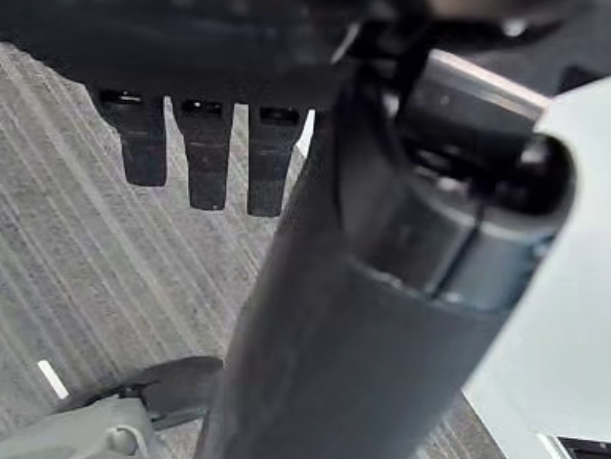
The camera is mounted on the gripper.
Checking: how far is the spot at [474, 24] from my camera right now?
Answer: 2.1 inches or so.
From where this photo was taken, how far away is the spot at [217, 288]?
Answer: Maybe 24.2 inches.
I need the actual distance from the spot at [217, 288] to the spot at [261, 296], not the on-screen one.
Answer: They're about 22.0 inches apart.
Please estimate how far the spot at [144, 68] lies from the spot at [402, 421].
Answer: Close to 2.3 inches.
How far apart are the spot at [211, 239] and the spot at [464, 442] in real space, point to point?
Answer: My estimate is 17.6 inches.
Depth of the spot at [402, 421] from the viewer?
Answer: Estimated at 2.6 inches.
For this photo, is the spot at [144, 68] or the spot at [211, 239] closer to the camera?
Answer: The closer one is the spot at [144, 68].
